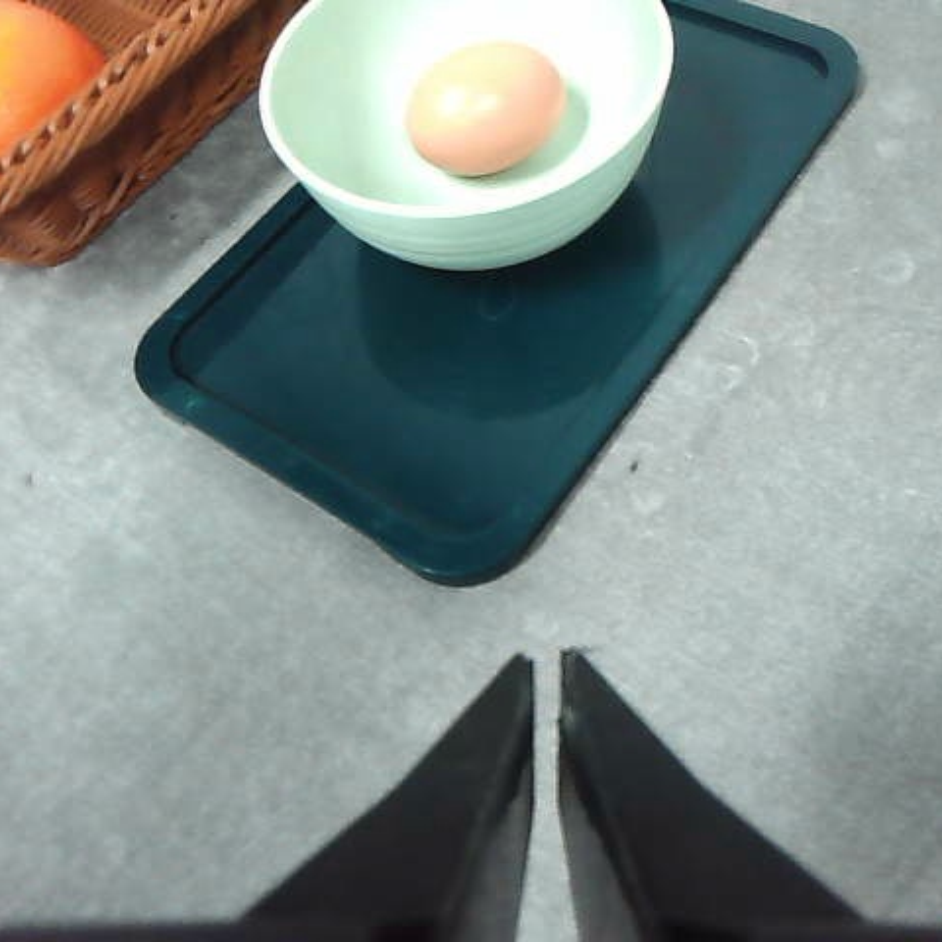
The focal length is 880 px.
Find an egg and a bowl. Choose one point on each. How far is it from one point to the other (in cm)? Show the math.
Egg: at (485, 106), depth: about 30.1 cm
Bowl: at (346, 59), depth: about 31.6 cm
Offset in the image plane: about 5.5 cm
Depth offset = 31.6 - 30.1 = 1.5 cm
Straight-line distance = sqrt(offset in the image plane^2 + depth offset^2) = sqrt(5.5^2 + 1.5^2) = 5.7 cm
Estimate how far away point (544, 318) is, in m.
0.310
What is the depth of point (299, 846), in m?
0.240
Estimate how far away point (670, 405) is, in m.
0.293
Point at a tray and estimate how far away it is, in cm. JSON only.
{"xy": [430, 403], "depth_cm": 29.8}
